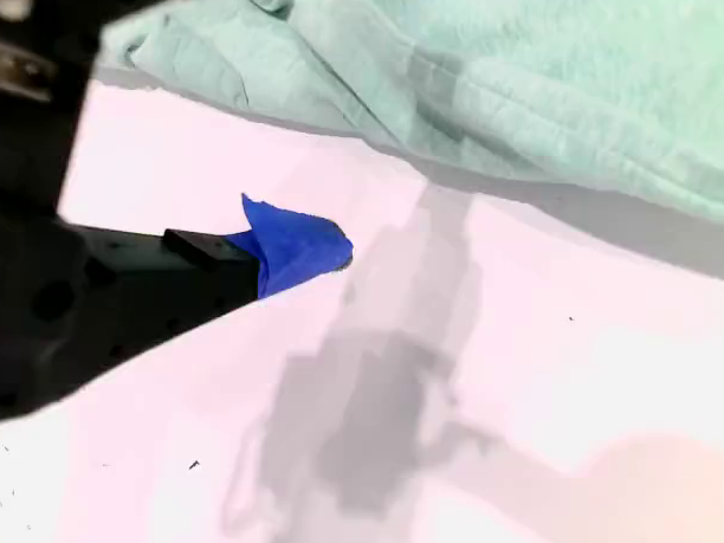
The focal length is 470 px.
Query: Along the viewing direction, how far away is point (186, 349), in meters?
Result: 0.189
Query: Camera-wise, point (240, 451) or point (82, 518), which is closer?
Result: point (240, 451)
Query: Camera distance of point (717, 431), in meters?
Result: 0.091
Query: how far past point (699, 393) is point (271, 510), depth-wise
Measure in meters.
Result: 0.051
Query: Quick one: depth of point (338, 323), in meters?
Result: 0.149
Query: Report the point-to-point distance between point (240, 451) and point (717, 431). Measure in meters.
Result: 0.134
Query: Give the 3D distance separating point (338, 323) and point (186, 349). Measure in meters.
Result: 0.077
